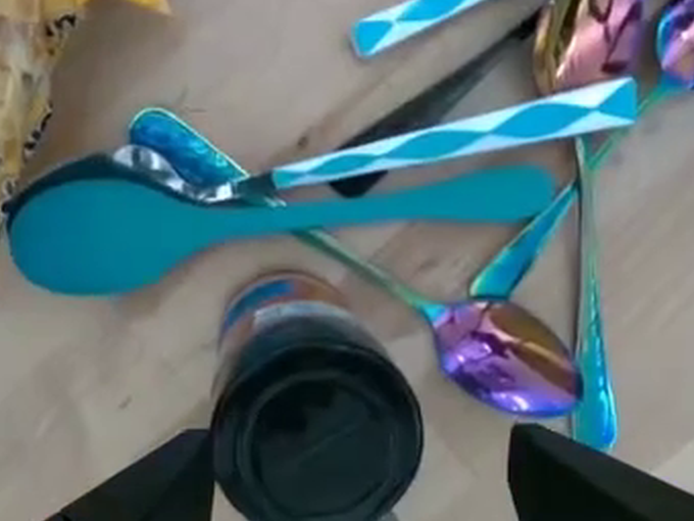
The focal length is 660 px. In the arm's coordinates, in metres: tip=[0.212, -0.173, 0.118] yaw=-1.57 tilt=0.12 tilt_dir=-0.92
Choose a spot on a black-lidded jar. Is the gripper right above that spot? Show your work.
Black-lidded jar: pixel (315, 413)
Going straight down, the gripper lands at: (334, 394)
Gap right in the picture ≈ -0.004 m
Gap up in the picture ≈ -0.004 m
Picture right, in the arm's axes = (cos(yaw), sin(yaw)) = (cos(-1.57), sin(-1.57)) = (0.001, -1.000)
Picture up, in the arm's axes = (-sin(yaw), cos(yaw)) = (1.000, 0.001)
Move = gap right · picture right + gap up · picture up = -0.004 · (0.001, -1.000) + (-0.004) · (1.000, 0.001) = (-0.004, 0.004) m
Goal = tip + move = (0.212, -0.173) + (-0.004, 0.004) = (0.208, -0.169) m
Distance to move = √((-0.004)² + 0.004²) = 0.006 m
Lined up (within 0.02 m)? 0.006 < 0.02, so yes
